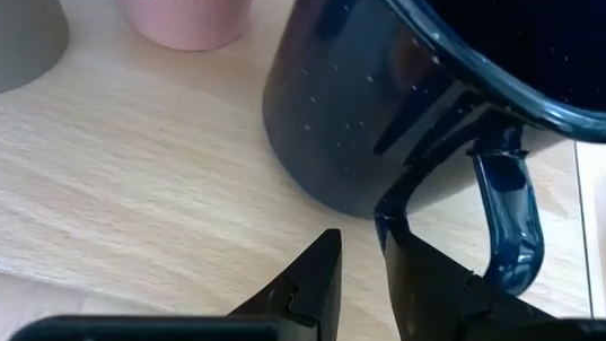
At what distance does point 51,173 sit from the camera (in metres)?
0.129

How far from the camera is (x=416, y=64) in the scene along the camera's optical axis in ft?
0.239

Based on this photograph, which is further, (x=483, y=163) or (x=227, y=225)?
(x=227, y=225)

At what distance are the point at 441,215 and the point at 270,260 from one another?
0.079 meters

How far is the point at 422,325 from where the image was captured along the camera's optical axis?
63 millimetres

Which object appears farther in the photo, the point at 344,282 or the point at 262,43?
the point at 262,43

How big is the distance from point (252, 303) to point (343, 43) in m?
0.059

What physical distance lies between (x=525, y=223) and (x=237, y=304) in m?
0.093

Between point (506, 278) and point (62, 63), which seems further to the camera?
point (62, 63)

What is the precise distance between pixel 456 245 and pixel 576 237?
0.072 meters

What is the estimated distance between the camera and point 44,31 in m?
0.138

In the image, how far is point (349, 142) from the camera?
10.5 cm

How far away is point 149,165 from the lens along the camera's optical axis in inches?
5.45

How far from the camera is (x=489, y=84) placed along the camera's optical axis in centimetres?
6.8

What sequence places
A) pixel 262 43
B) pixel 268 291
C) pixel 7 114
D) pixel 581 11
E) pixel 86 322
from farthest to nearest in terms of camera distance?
pixel 262 43 → pixel 7 114 → pixel 581 11 → pixel 268 291 → pixel 86 322

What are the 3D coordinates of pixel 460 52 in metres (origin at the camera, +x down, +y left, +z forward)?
(-0.022, -0.030, 0.067)

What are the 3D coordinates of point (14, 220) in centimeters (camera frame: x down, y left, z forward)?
(1.6, 9.3, 12.1)

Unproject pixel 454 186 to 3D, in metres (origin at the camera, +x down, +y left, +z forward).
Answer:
(0.005, -0.046, 0.108)

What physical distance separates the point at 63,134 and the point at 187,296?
7.4 cm

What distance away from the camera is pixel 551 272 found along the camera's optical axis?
0.529 ft

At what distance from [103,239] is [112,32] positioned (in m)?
0.088

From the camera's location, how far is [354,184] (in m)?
0.121

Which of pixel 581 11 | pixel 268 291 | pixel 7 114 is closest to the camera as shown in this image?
pixel 268 291
